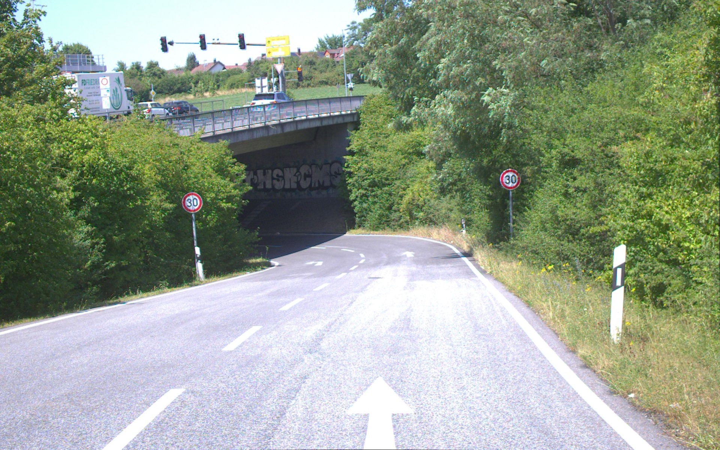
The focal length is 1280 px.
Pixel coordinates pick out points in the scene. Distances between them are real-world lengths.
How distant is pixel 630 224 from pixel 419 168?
49.4 meters

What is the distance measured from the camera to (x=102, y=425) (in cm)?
913

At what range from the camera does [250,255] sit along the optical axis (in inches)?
1913

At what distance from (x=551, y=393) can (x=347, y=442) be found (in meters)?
2.58

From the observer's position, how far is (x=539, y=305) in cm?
1818

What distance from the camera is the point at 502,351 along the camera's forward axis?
13383mm

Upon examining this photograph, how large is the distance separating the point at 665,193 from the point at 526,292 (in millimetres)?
4321

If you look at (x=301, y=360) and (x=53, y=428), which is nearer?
(x=53, y=428)

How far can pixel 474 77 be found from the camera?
2984 cm

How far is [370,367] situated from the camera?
12.3 meters

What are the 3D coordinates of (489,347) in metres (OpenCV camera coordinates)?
(1.41, 1.35, 13.75)

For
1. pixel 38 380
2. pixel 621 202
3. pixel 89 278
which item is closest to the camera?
pixel 38 380

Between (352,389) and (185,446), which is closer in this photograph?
(185,446)

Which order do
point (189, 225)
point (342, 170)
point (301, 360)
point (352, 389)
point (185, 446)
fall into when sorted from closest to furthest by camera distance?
point (185, 446)
point (352, 389)
point (301, 360)
point (189, 225)
point (342, 170)

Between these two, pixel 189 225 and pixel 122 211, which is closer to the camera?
pixel 122 211

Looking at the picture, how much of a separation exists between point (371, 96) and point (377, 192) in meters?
11.1

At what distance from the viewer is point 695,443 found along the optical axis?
8218mm

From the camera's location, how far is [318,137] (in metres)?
77.6

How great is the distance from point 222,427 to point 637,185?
12.1m

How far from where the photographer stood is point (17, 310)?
22956 millimetres

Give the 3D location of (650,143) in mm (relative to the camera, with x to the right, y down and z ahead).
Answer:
(4831, -1264, 21207)

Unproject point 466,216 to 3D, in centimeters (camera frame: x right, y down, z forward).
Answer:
(493, -16, 5834)

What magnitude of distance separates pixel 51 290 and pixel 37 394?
41.1 feet
